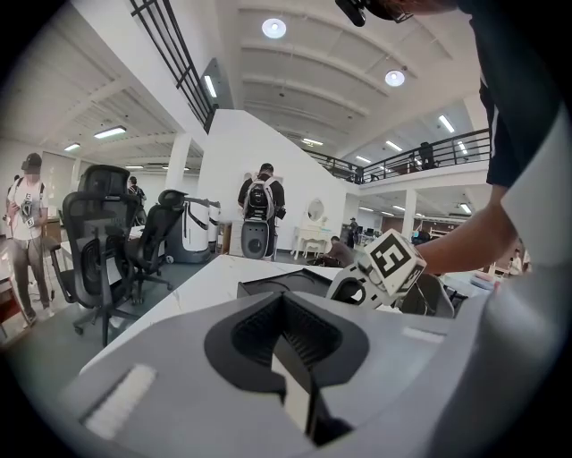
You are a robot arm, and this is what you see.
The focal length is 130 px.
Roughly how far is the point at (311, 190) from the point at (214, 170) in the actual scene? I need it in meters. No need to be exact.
2.39 m
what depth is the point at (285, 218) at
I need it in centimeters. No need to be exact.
328 cm
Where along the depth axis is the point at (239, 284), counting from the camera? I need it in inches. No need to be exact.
12 in
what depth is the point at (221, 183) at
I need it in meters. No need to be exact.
2.83 m
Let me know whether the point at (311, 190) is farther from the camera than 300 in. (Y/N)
N
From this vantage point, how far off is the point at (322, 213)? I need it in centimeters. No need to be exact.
351 cm
